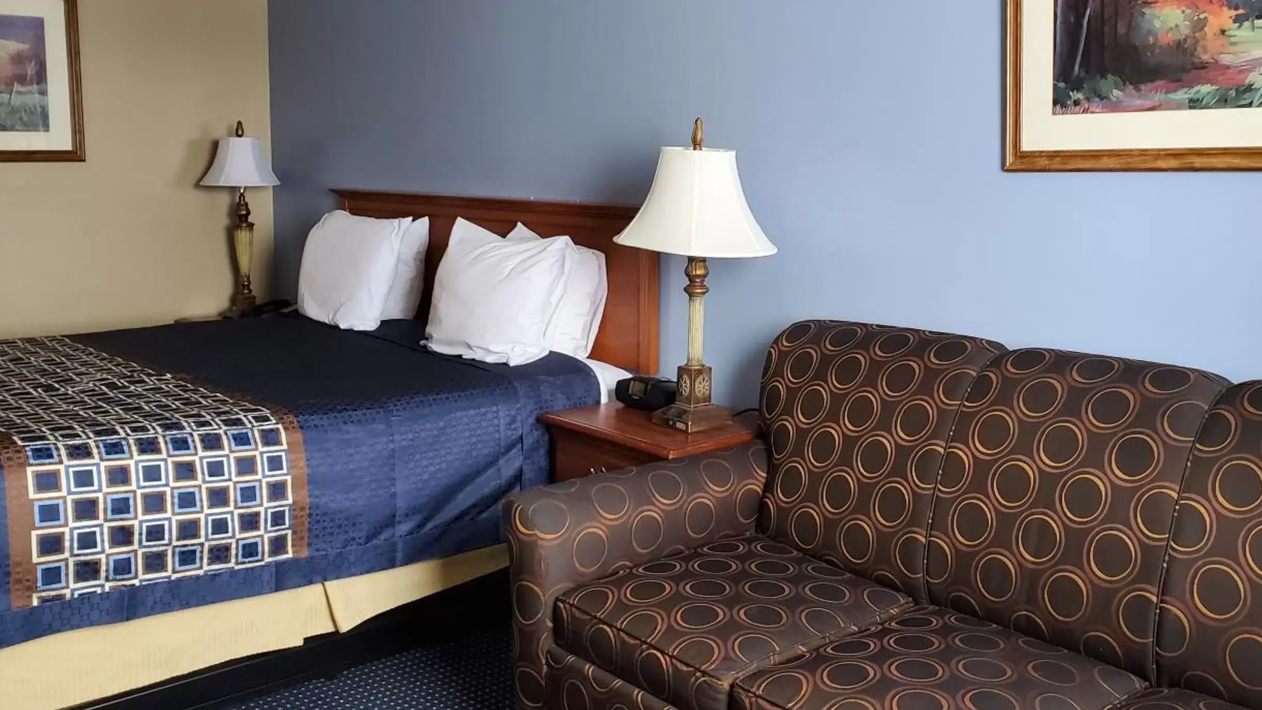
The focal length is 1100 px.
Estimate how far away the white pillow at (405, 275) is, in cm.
393.0
